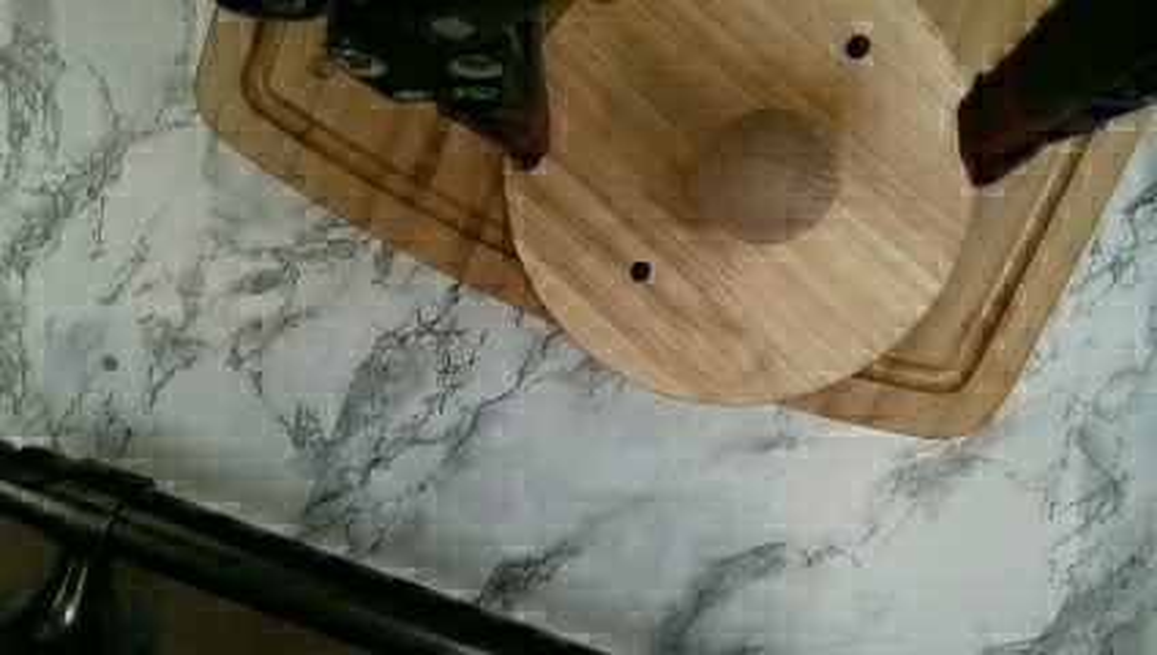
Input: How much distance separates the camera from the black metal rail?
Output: Roughly 24 cm.
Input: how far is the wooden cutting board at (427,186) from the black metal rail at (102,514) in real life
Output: Roughly 14 cm.
